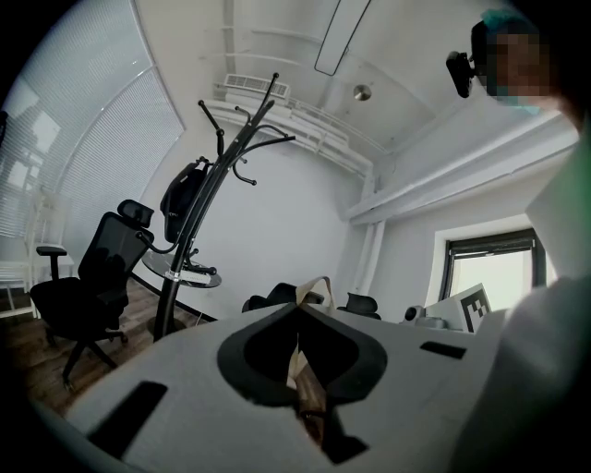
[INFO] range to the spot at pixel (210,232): 166.5 cm.
